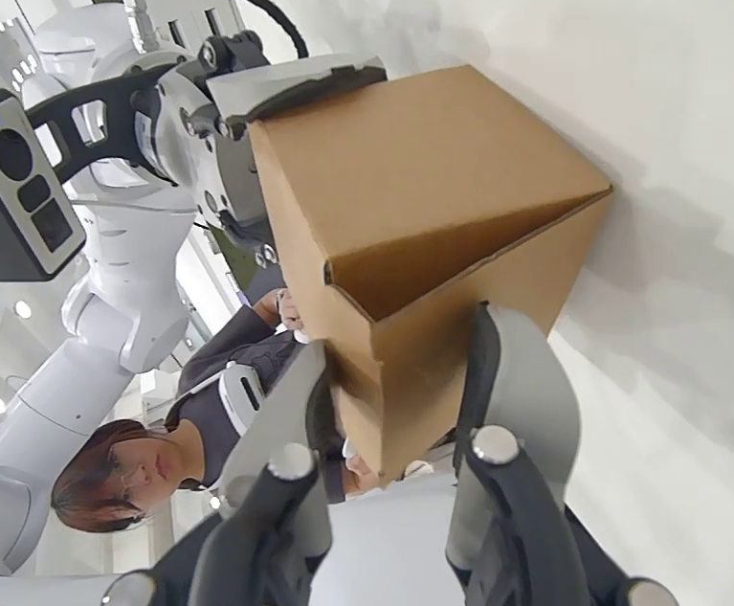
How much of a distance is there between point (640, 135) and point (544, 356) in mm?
60

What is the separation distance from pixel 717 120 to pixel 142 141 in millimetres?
253

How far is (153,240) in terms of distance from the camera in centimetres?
39.6

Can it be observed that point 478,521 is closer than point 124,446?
Yes

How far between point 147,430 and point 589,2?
95.9 cm

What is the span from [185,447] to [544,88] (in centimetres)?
92.1

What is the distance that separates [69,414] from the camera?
0.505 meters

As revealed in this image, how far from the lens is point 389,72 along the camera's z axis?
0.238 metres

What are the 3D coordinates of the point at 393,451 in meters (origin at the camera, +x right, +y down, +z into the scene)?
(0.007, 0.046, 0.139)

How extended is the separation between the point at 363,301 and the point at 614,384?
0.357ft

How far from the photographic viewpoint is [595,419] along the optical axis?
7.30 inches

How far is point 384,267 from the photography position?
0.111 meters

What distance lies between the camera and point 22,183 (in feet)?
0.582

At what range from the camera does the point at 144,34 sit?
25.0 cm

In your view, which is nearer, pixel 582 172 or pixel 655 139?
pixel 655 139

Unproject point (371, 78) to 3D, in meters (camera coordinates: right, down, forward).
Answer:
(0.001, -0.076, 0.160)

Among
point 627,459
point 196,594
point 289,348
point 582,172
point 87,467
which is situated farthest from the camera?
point 289,348

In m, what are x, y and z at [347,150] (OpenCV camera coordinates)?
(-0.006, -0.043, 0.133)

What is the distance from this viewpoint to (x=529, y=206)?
11.4 cm

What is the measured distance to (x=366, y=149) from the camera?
133 mm

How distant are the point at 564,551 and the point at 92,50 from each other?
1.090 ft

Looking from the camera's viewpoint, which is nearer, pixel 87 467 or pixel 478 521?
pixel 478 521

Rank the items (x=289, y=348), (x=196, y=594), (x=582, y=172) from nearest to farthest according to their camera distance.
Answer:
(x=196, y=594)
(x=582, y=172)
(x=289, y=348)
